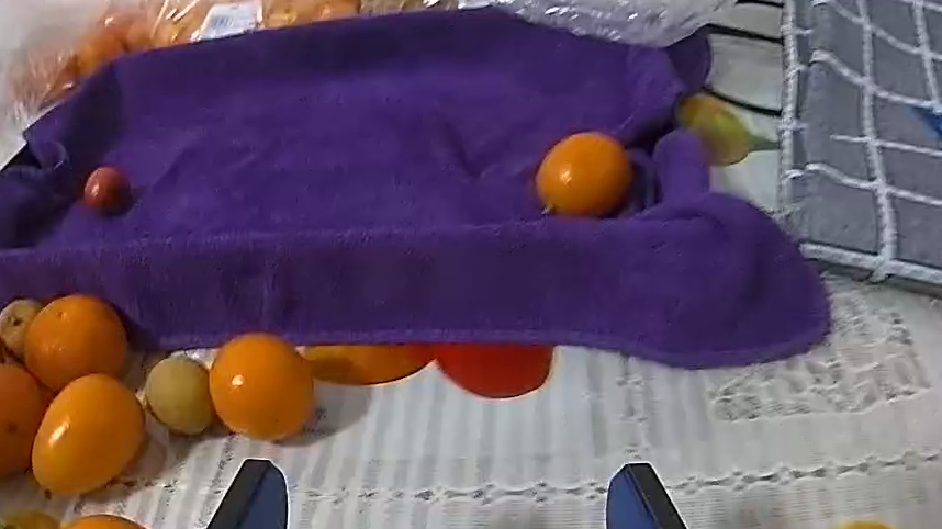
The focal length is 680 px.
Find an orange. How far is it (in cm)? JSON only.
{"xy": [264, 385], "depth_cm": 18.8}
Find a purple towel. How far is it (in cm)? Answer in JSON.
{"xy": [336, 182], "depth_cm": 29.1}
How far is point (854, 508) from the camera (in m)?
0.154
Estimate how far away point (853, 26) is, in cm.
27.4
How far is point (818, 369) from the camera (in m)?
0.190
